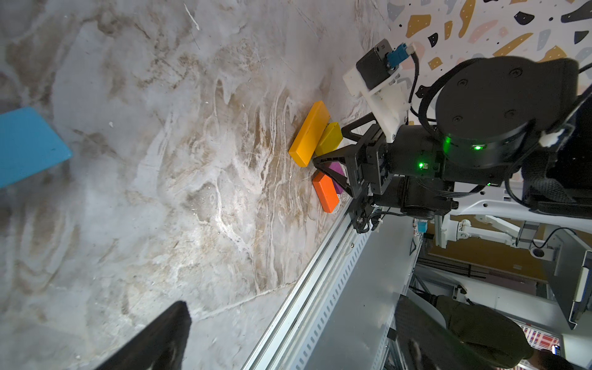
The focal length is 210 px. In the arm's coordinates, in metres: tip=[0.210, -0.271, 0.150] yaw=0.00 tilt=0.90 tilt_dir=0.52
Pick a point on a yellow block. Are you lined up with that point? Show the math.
Yellow block: at (301, 150)
Where the gripper would land if it went straight down: (181, 244)
Offset right in the image ≈ 0.143 m
Offset up in the image ≈ 0.088 m
Image right, in the arm's axes = (cos(yaw), sin(yaw)) = (cos(0.00), sin(0.00)) = (1.000, 0.000)
Image up, in the arm's axes = (-sin(yaw), cos(yaw)) = (0.000, 1.000)
Move = offset right × image right + offset up × image up = 0.143 × (1.000, 0.000) + 0.088 × (0.000, 1.000) = (0.143, 0.088) m
New position = tip + move = (0.210, -0.271) + (0.143, 0.088) = (0.353, -0.183) m
Length of the move = √(0.143² + 0.088²) = 0.168 m
Lined up (within 0.02 m)? 0.168 ≥ 0.02, so no
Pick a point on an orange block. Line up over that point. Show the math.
Orange block: at (323, 185)
Where the gripper would land if it went straight down: (181, 244)
Offset right in the image ≈ 0.196 m
Offset up in the image ≈ 0.043 m
Image right, in the arm's axes = (cos(yaw), sin(yaw)) = (cos(0.00), sin(0.00)) = (1.000, 0.000)
Image up, in the arm's axes = (-sin(yaw), cos(yaw)) = (0.000, 1.000)
Move = offset right × image right + offset up × image up = 0.196 × (1.000, 0.000) + 0.043 × (0.000, 1.000) = (0.196, 0.043) m
New position = tip + move = (0.210, -0.271) + (0.196, 0.043) = (0.406, -0.228) m
Length of the move = √(0.196² + 0.043²) = 0.201 m
Lined up before the move (within 0.02 m)? 0.201 ≥ 0.02, so no
